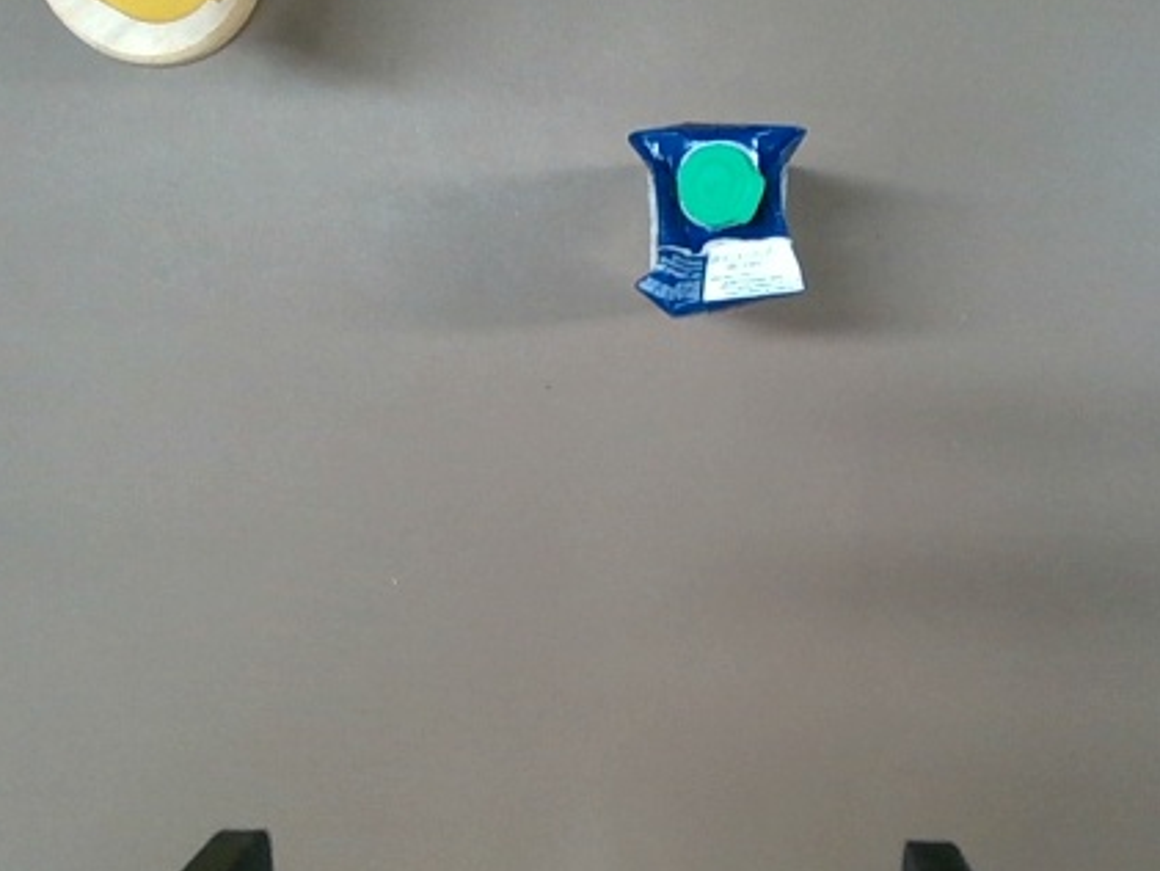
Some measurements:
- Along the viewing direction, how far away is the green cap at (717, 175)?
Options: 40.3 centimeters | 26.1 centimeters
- 40.3 centimeters
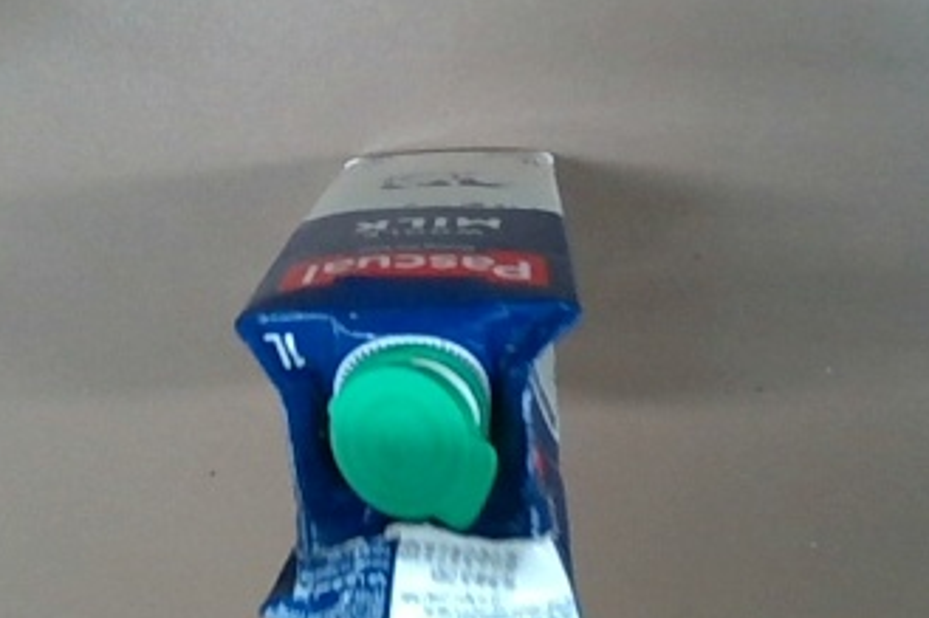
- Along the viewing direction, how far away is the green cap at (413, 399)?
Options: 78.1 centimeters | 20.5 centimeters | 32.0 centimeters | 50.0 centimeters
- 20.5 centimeters
